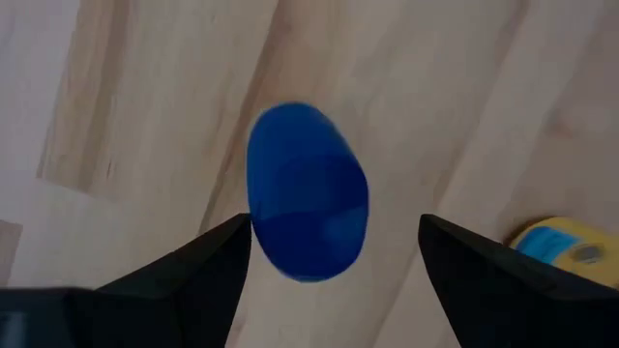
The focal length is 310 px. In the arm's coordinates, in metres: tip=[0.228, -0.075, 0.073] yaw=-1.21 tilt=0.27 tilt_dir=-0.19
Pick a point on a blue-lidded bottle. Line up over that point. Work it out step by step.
Blue-lidded bottle: at (309, 191)
Where the gripper would land: (340, 231)
Error right in the image ≈ -0.012 m
Error up in the image ≈ 0.016 m
Image right, in the arm's axes = (cos(yaw), sin(yaw)) = (cos(-1.21), sin(-1.21)) = (0.353, -0.936)
Image up, in the arm's axes = (-sin(yaw), cos(yaw)) = (0.936, 0.353)
Move = error right × image right + error up × image up = -0.012 × (0.353, -0.936) + 0.016 × (0.936, 0.353) = (0.011, 0.017) m
Target = tip + move = (0.228, -0.075) + (0.011, 0.017) = (0.239, -0.058) m
Length of the move = √(0.011² + 0.017²) = 0.02025 m
Lined up before the move (within 0.02 m)? 0.02025 ≥ 0.02, so no
